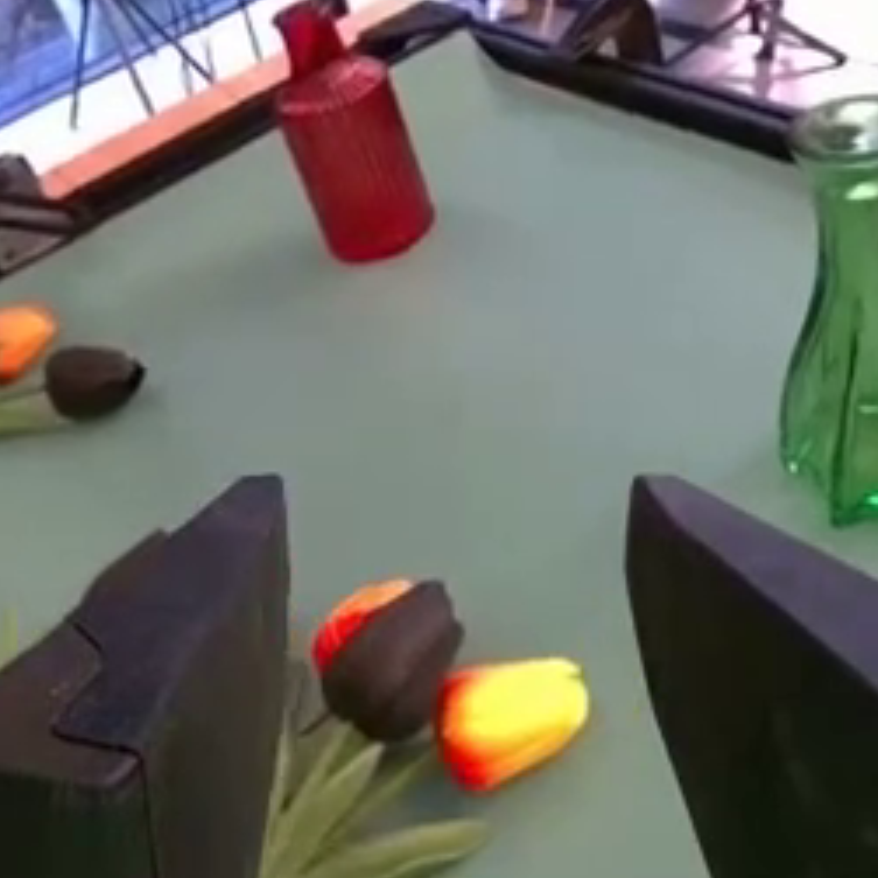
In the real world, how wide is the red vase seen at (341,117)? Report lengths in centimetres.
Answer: Around 5.8 cm
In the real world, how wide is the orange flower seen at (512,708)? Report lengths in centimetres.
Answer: Around 2.9 cm
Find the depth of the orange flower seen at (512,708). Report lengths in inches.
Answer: Around 12.3 in
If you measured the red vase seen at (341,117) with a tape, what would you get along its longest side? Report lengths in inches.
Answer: Around 5.2 in
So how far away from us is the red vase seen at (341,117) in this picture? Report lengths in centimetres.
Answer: Around 53.8 cm
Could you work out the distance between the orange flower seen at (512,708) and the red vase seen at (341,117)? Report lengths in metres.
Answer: Around 0.309 m
